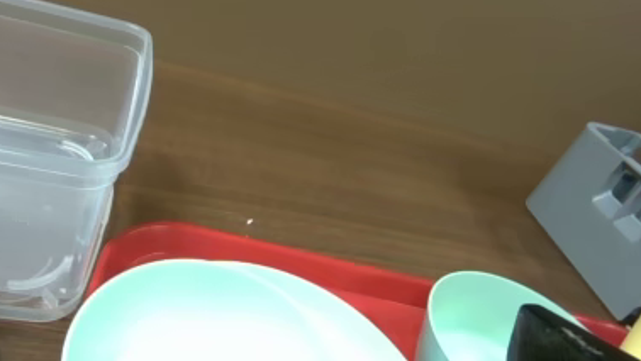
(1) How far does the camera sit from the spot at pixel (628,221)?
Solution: 48.8 centimetres
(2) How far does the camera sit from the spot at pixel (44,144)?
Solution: 37.6 centimetres
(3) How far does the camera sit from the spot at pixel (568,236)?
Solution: 53.2 centimetres
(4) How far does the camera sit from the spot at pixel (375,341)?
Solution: 32.4 centimetres
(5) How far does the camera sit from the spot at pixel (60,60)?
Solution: 35.8 centimetres
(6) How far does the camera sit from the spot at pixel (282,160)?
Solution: 49.6 centimetres
